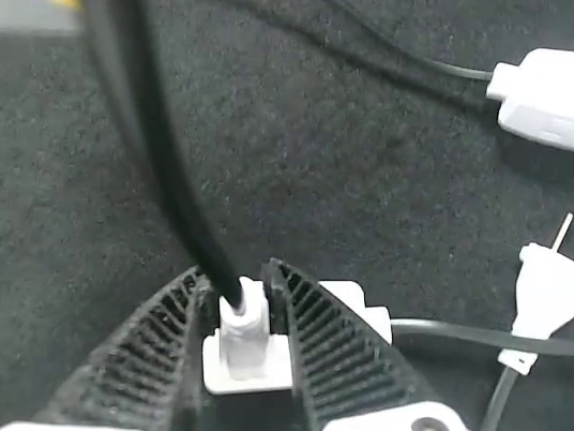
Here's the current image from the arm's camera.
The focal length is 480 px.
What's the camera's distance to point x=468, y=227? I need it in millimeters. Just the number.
168
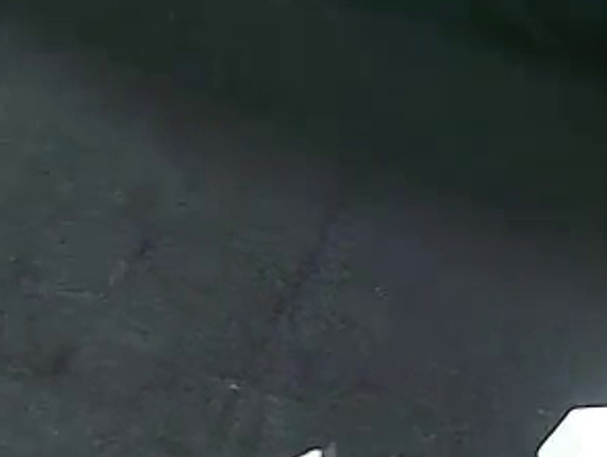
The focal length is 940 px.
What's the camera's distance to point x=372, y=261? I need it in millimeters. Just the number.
325
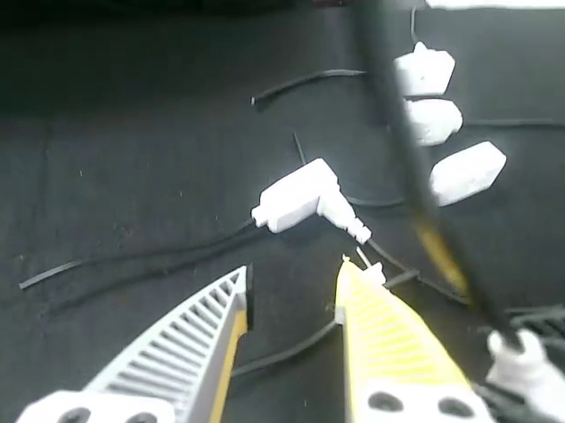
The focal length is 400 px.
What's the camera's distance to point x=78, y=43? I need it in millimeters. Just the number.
337
